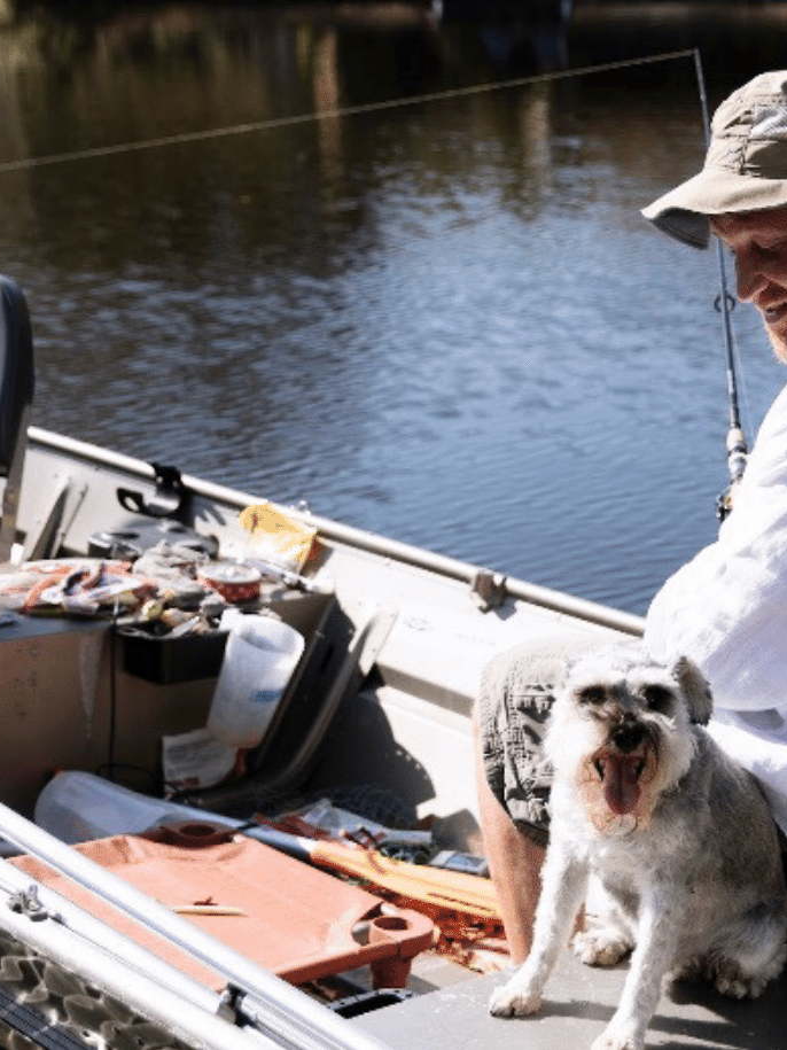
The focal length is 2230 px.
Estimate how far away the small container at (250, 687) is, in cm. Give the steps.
Opposite edges: (268, 615), (241, 748)
Real span ≈ 27.5 cm
Apparent span = sqrt((268 - 241)^2 + (748 - 615)^2) = 136 px
Depth = focal length * real span / apparent span = 2230 * 27.5 / 136 = 450.9 cm
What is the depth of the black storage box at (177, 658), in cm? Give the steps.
Opposite edges: (114, 630), (227, 638)
Real span ≈ 22.7 cm
Apparent span = sqrt((227 - 114)^2 + (638 - 630)^2) = 113 px
Depth = focal length * real span / apparent span = 2230 * 22.7 / 113 = 448.0 cm
